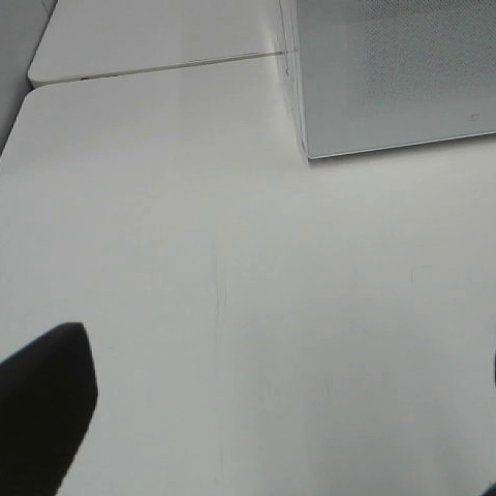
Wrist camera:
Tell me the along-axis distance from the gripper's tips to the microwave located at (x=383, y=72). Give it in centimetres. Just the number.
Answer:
37.9
